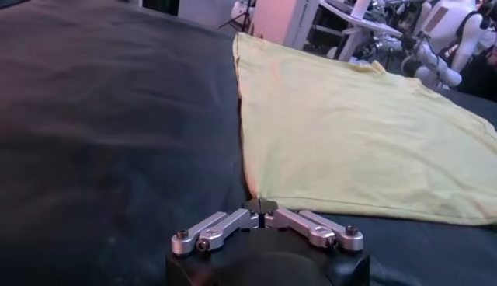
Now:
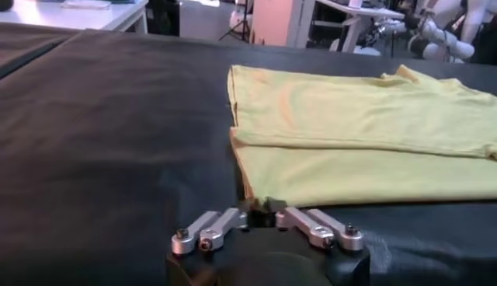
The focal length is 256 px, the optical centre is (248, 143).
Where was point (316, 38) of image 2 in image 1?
[315, 42]
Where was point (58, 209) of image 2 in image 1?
out of view
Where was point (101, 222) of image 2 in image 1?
[33, 206]
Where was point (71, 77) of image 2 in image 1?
[40, 36]
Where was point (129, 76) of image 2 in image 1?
[107, 47]
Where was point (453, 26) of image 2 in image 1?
[446, 54]
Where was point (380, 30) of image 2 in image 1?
[377, 45]
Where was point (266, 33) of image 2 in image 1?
[266, 28]
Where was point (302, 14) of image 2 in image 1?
[304, 15]
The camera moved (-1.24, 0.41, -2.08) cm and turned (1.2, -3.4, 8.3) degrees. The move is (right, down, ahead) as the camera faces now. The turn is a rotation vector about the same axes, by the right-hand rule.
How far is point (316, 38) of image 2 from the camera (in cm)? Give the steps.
In image 1: (315, 42)
Lens distortion: small
Without the rotation = (315, 42) rotated by (-1.2, 3.4, -8.3) degrees = (316, 37)
Disparity in y = 37 - 38 = -1 px, too small to triangulate
Depth by eye ≈ 377.9 cm
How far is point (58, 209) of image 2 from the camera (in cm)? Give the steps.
In image 1: out of view, so can't triangulate
Depth by eye ≈ 20.9 cm
